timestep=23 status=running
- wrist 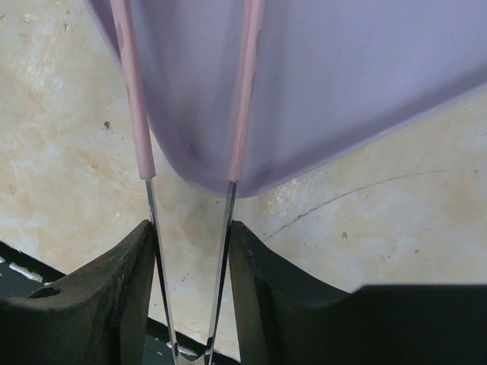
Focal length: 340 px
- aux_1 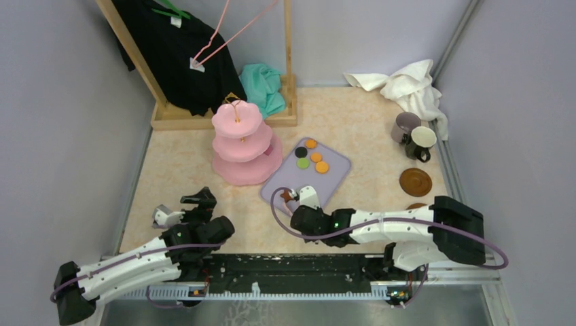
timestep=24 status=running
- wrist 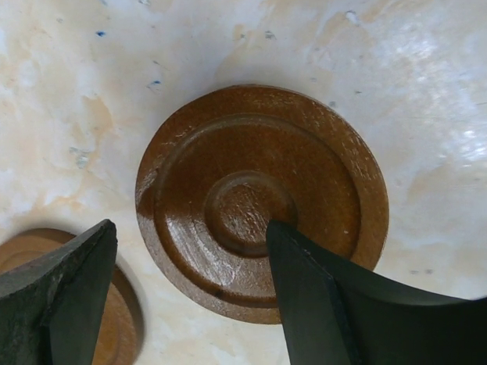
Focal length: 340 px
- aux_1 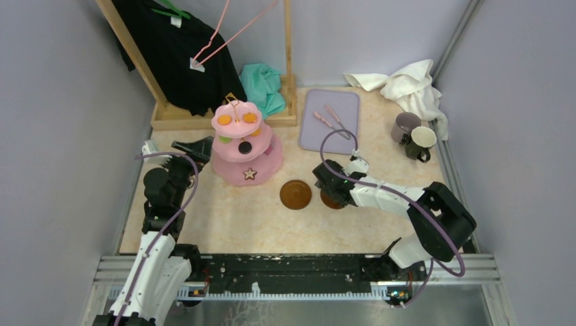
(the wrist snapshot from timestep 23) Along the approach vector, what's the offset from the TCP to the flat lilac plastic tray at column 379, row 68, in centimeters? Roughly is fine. 6
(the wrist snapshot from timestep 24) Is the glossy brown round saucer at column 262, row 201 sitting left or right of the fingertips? right
